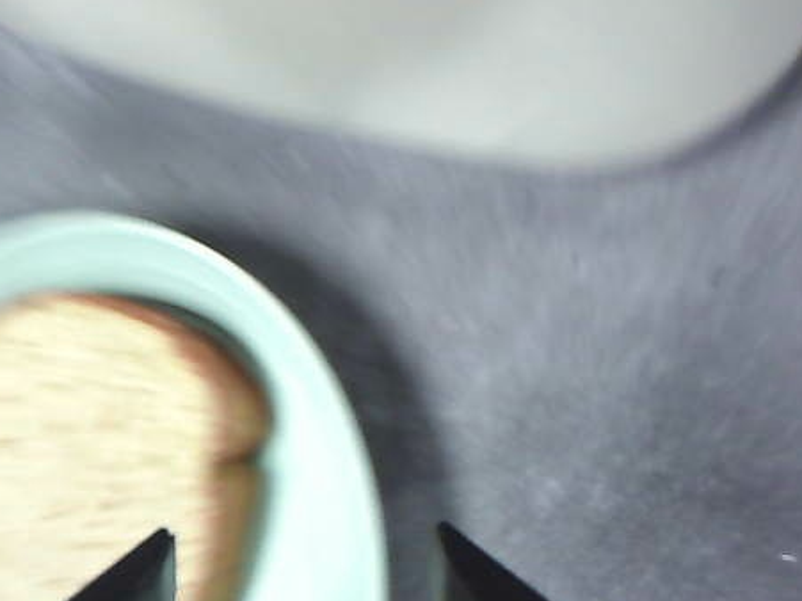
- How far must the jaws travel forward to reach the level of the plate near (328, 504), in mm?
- It's 72 mm.
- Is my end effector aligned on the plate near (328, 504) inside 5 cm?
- Yes.
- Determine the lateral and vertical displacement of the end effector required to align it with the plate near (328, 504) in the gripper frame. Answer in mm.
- Go 7 mm to the right and 35 mm down.
